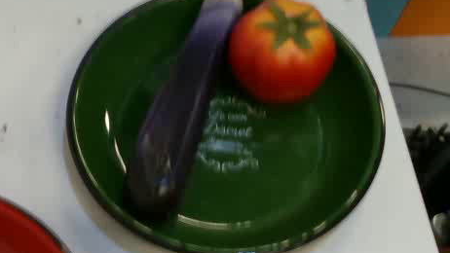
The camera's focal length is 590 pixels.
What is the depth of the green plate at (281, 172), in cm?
41.3
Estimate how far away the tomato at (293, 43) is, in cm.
39.5
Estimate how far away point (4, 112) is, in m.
0.46
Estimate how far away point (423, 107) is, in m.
1.18
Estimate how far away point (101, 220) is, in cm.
41.8
